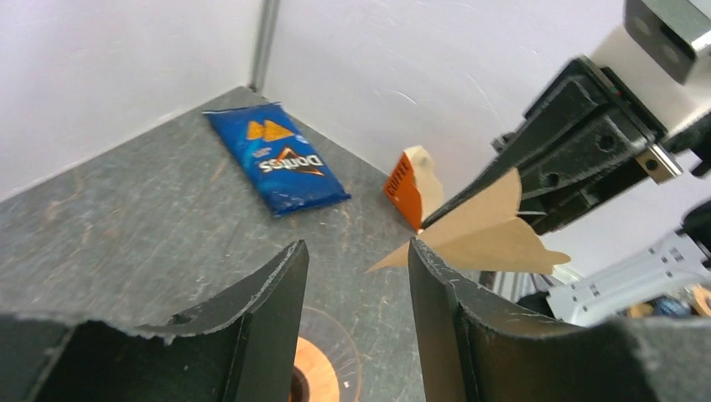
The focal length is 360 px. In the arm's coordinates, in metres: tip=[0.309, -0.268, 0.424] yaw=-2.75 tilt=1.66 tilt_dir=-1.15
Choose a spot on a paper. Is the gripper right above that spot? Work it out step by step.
Paper: pixel (482, 239)
Spot straight below the gripper: below the picture
Offset right in the picture: about 0.068 m
Offset up in the picture: about 0.023 m
Picture right, in the arm's axes = (cos(yaw), sin(yaw)) = (cos(-2.75), sin(-2.75)) = (-0.924, -0.382)
Picture up, in the arm's axes = (-sin(yaw), cos(yaw)) = (0.382, -0.924)
Move = offset right * picture right + offset up * picture up = 0.068 * (-0.924, -0.382) + 0.023 * (0.382, -0.924) = (-0.054, -0.047) m
Target = tip + move = (0.309, -0.268) + (-0.054, -0.047) = (0.255, -0.315) m
Length of the move = sqrt((-0.054)^2 + (-0.047)^2) = 0.072 m
Lined up (within 0.02 m)? 0.072 >= 0.02, so no
